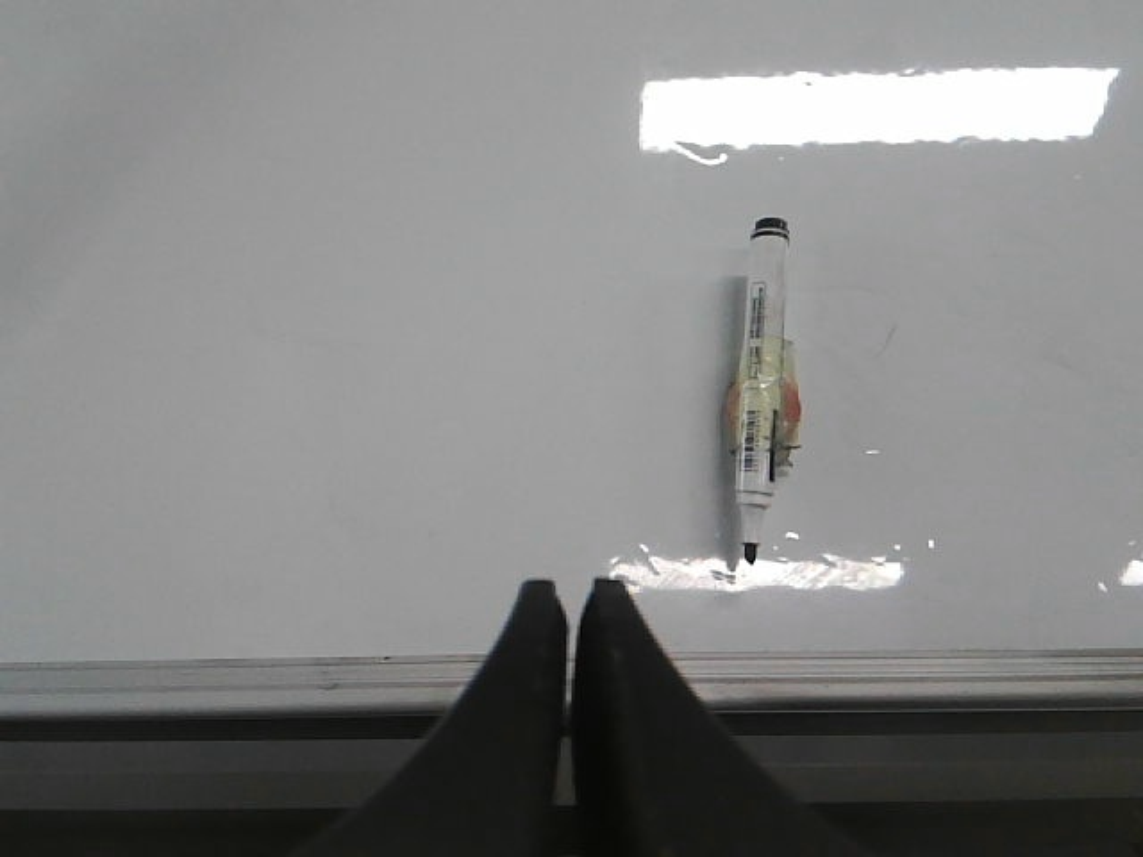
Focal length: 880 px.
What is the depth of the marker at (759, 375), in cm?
34.9
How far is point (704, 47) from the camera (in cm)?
40.8
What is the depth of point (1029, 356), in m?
0.37
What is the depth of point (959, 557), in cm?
34.4
